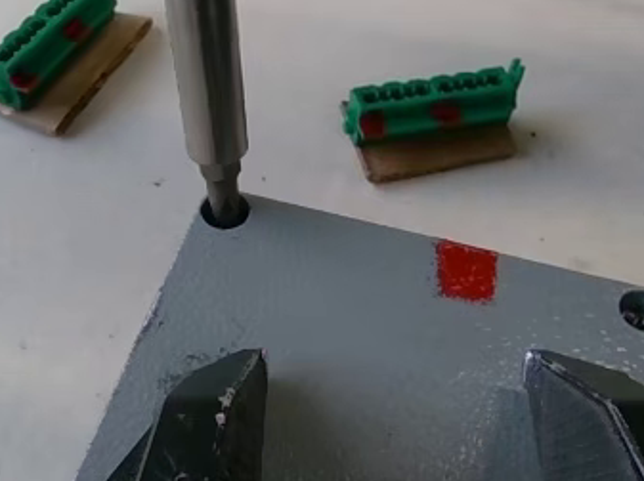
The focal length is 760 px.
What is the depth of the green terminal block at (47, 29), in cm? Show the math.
Physical size ≈ 1.4 cm
Opposite edges: (33, 15), (73, 56)
Size in the image = √((73 − 33)² + (56 − 15)²) = 57 px
Depth = focal length × physical size / size in the image = 760 × 1.4 / 57 = 18.7 cm
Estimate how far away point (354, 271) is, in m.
0.107
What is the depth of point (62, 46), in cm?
20.0
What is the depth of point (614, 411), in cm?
7.3
